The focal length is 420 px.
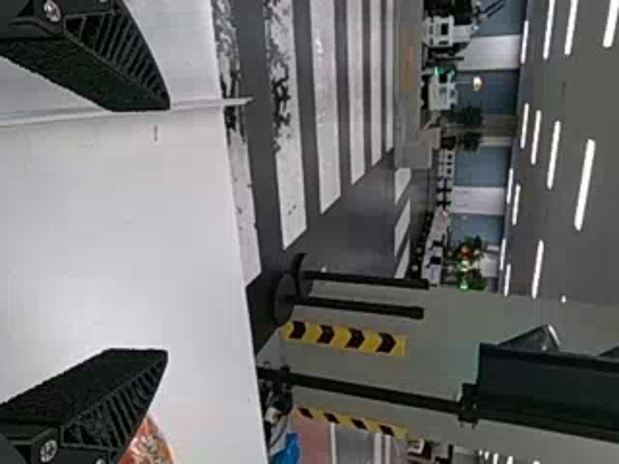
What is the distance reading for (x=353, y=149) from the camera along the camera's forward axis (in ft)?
13.335

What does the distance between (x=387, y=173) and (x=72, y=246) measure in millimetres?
5804

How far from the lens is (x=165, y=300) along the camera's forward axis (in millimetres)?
491

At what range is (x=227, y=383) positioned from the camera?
2.068 ft

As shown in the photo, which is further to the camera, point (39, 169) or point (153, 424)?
point (153, 424)

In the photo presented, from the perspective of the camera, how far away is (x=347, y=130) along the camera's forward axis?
12.553 ft

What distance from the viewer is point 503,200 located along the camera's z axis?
43.054ft

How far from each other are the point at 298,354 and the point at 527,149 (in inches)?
391.44

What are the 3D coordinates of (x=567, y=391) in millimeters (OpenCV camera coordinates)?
(951, 589, 1500)

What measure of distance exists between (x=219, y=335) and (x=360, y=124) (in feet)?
13.066

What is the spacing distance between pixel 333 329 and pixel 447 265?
27.120 feet

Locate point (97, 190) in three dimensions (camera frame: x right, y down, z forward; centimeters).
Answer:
(-19.4, -3.8, 39.1)

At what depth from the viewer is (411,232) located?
9.086 metres

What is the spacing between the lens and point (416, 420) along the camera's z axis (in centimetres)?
257.0

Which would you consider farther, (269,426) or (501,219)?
(501,219)

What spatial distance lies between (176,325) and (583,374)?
5.162 ft

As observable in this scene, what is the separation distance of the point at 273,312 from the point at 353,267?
1.965 meters

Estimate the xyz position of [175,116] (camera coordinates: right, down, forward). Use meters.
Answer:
(-0.153, -0.131, 0.482)

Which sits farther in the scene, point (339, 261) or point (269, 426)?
point (339, 261)

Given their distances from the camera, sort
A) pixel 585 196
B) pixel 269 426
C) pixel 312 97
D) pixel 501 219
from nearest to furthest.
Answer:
pixel 269 426, pixel 312 97, pixel 585 196, pixel 501 219

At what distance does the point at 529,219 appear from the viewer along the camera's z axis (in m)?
9.410

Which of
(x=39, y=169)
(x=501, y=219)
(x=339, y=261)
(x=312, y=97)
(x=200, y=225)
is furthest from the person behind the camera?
(x=501, y=219)

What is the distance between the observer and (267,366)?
8.446 ft
